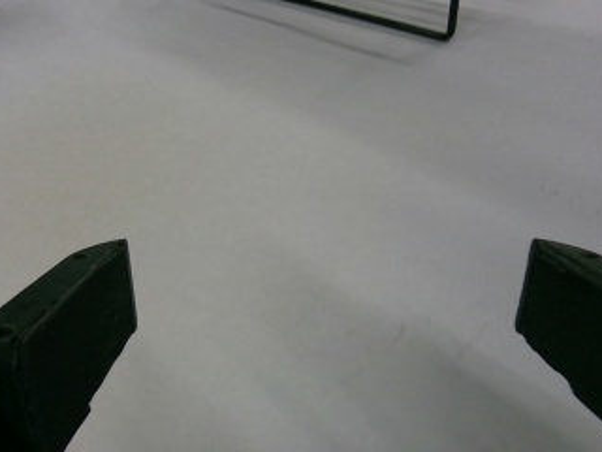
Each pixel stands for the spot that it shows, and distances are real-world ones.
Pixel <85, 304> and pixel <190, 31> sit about 26.3 cm from each other.
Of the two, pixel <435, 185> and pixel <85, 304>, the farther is pixel <435, 185>.
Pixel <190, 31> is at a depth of 28.3 cm.
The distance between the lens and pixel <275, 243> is 16.5 cm.
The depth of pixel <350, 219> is 16.5 cm.
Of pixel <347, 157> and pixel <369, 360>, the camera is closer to pixel <369, 360>.
